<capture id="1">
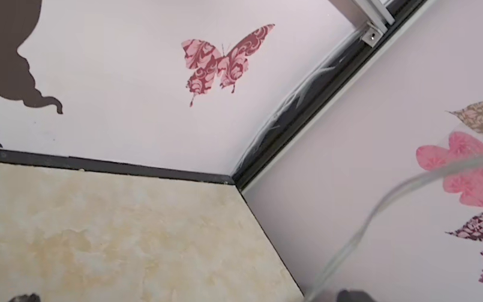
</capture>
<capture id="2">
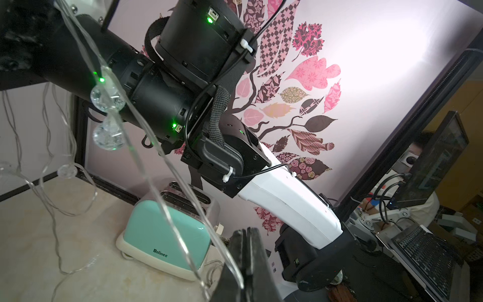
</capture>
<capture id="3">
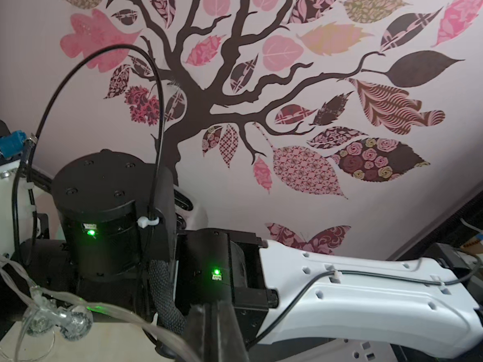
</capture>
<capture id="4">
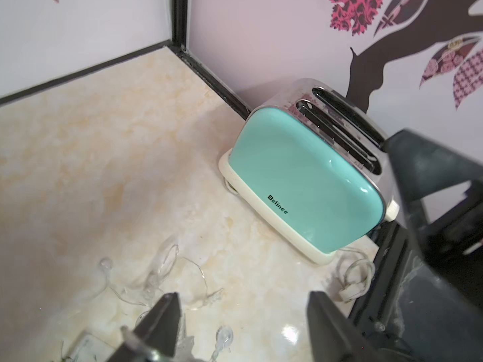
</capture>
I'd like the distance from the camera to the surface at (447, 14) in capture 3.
44.2 centimetres
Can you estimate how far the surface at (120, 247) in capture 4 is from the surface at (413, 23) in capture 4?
54.8 centimetres
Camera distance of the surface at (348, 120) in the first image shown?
85.1 centimetres
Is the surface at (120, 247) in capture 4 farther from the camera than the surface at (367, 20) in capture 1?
no
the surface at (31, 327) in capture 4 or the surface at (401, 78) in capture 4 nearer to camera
the surface at (31, 327) in capture 4
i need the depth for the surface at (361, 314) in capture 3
24.5 centimetres
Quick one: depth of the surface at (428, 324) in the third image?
25.5 centimetres
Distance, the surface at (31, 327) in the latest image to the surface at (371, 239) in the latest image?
60.1 centimetres
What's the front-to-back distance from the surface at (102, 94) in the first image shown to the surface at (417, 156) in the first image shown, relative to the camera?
23.6 centimetres
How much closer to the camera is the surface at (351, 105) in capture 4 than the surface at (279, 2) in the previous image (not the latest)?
8.0 centimetres
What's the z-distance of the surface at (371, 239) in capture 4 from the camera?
49.8 centimetres
